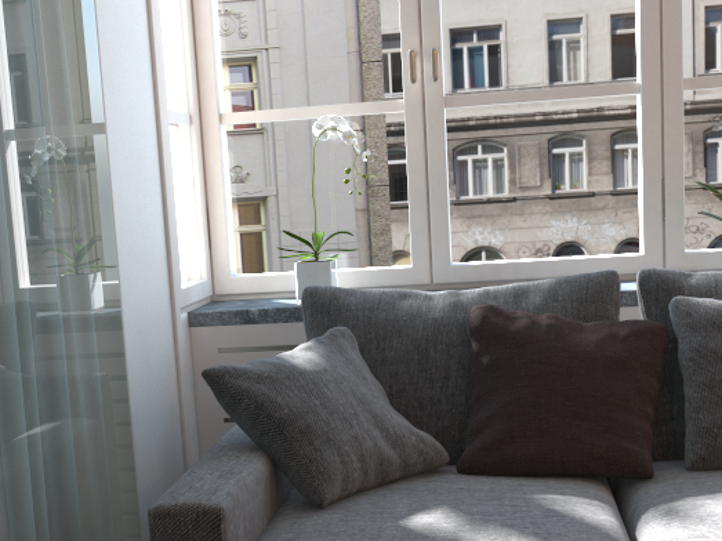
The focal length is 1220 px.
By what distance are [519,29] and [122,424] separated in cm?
5762

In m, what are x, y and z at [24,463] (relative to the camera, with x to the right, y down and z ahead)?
(-0.63, 0.36, 2.24)

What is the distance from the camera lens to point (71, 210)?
260 cm

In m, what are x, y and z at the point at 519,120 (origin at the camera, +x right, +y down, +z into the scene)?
(7.43, -6.97, 59.03)

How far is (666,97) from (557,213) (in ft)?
182

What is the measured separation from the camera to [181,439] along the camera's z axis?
3.38 metres

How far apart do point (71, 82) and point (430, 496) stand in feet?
3.94

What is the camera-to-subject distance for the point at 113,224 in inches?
114

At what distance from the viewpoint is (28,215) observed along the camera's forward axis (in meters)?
2.36

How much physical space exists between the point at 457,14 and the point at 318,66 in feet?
23.3

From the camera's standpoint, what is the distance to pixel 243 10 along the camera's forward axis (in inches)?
2426

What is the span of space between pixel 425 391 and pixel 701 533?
0.86 meters

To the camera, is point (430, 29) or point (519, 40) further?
point (519, 40)

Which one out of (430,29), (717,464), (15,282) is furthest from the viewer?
(430,29)

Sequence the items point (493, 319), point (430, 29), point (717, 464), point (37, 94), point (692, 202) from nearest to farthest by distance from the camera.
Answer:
1. point (37, 94)
2. point (717, 464)
3. point (493, 319)
4. point (430, 29)
5. point (692, 202)

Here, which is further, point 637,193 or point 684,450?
point 637,193

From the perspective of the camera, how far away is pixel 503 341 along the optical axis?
301cm

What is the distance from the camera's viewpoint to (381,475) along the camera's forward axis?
2812 millimetres

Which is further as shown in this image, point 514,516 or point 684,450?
point 684,450

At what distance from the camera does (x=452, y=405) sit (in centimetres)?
305

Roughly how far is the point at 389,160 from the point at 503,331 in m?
58.5

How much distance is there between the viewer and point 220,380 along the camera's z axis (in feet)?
9.15

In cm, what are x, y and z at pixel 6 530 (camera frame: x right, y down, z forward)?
(-64, 47, 214)
